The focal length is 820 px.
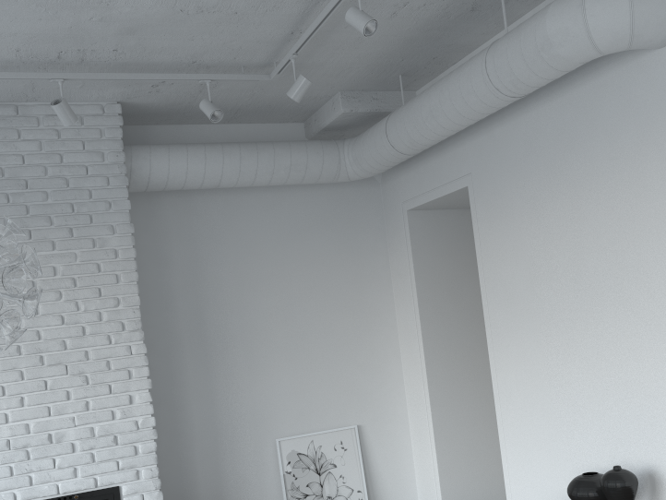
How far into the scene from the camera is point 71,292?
16.6 ft

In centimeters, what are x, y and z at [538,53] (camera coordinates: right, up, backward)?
(93, 89, -370)

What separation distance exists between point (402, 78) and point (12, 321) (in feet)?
11.3

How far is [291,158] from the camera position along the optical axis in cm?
577

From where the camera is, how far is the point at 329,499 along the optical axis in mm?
5972

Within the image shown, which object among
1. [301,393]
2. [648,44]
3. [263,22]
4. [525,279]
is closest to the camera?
[648,44]

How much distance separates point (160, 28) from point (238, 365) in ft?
8.63

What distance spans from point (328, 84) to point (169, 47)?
1.28 m

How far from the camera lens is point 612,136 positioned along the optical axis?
3876mm

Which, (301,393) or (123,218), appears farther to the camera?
(301,393)

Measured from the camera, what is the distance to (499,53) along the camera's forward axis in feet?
13.0

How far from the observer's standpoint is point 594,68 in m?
3.97

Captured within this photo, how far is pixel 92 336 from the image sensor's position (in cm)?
508

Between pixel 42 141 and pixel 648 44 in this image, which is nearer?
pixel 648 44

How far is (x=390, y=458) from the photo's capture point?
6244 mm

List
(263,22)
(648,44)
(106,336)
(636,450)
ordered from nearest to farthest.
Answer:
(648,44) < (636,450) < (263,22) < (106,336)

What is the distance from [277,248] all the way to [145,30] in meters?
2.30

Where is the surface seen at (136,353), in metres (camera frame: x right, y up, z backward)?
(-1.21, -0.65, -5.14)

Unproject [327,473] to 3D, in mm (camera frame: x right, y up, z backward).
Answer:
(-38, -1659, -6009)

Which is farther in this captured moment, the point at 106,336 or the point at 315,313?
the point at 315,313

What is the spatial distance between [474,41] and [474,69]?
0.73m

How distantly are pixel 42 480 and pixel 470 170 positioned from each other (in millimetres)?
3193

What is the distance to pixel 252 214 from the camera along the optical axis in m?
6.12
